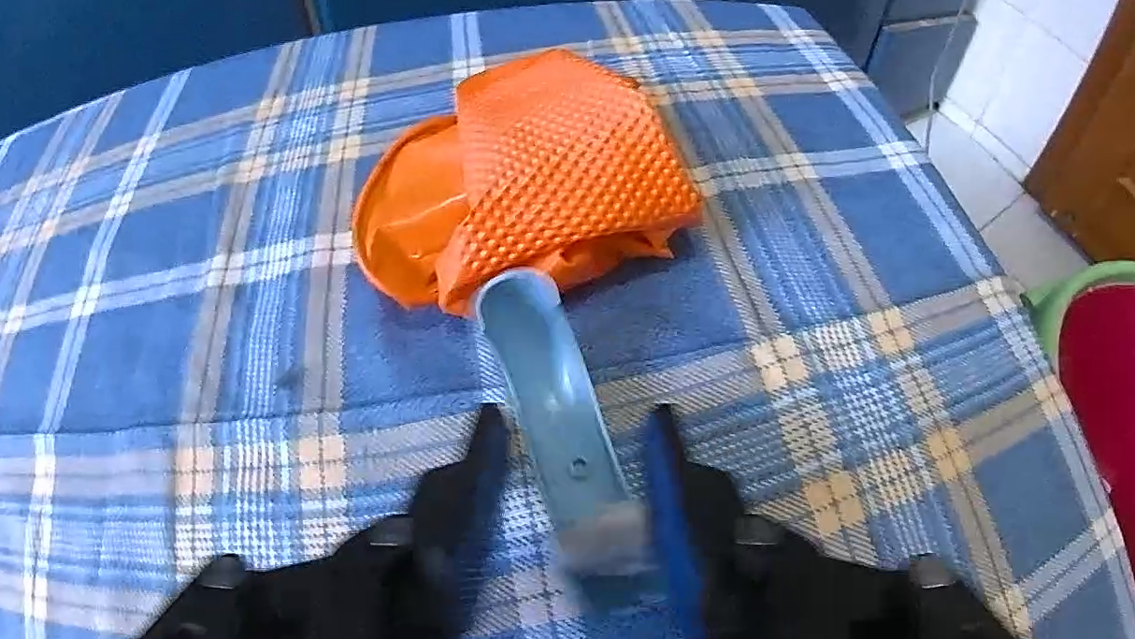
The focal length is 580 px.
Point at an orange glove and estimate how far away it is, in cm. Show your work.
Pixel: (560, 175)
Opposite edges: (353, 231), (667, 135)
Size in the image = sqrt((667 - 353)^2 + (231 - 135)^2) = 328 px
Actual size ≈ 8.1 cm
Depth = focal length * actual size / size in the image = 580 * 8.1 / 328 = 14.3 cm
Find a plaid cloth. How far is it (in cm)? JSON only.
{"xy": [135, 360], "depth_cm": 13.7}
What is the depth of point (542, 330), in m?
0.13
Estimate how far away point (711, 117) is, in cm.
20.1
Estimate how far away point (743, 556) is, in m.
0.07
